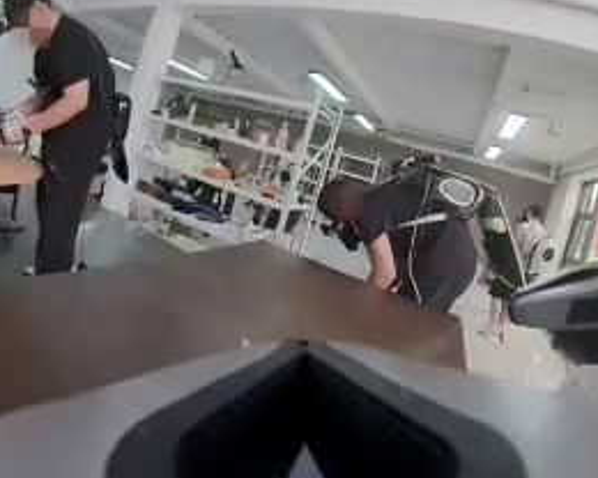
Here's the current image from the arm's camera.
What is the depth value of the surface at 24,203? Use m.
2.68
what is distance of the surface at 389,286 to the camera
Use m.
1.42
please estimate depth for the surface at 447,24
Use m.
1.98
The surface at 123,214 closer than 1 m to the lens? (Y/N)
N.
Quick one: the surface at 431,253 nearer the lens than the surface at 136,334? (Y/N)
N.
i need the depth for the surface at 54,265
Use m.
1.68
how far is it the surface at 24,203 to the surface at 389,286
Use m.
3.17
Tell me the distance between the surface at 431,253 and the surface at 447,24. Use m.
1.73
